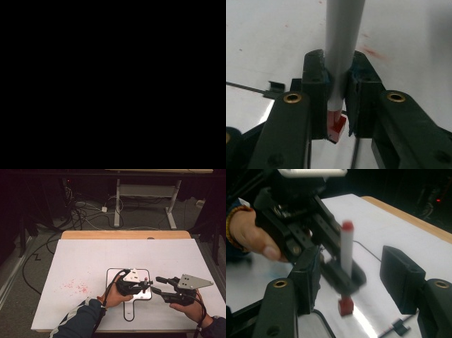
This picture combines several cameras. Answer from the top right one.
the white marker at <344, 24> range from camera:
7.1 centimetres
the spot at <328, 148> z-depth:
16.9 centimetres
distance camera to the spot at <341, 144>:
17.2 centimetres
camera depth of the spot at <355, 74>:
8.9 centimetres
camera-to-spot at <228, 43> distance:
24.3 centimetres
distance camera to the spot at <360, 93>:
8.2 centimetres
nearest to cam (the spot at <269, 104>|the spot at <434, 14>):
the spot at <269, 104>
